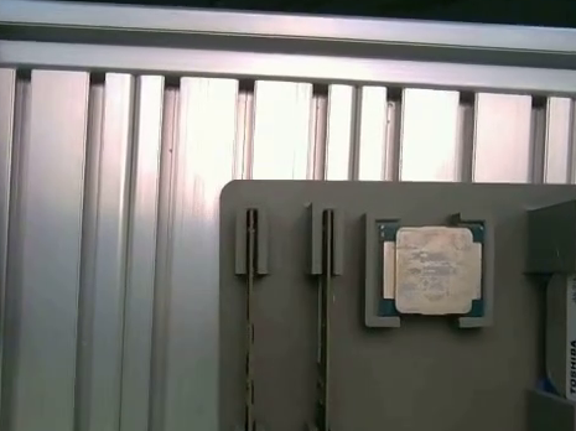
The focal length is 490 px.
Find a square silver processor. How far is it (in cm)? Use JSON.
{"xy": [440, 259], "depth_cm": 24.0}
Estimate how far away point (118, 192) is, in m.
0.26
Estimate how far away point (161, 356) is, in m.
0.26
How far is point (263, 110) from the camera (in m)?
0.26
